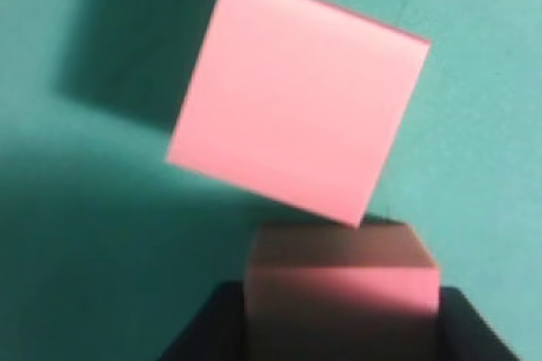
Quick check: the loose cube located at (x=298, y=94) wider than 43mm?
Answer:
No.
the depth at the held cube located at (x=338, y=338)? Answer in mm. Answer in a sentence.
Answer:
It's 103mm away.
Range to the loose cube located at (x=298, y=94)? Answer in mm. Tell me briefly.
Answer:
Looks like 97mm.
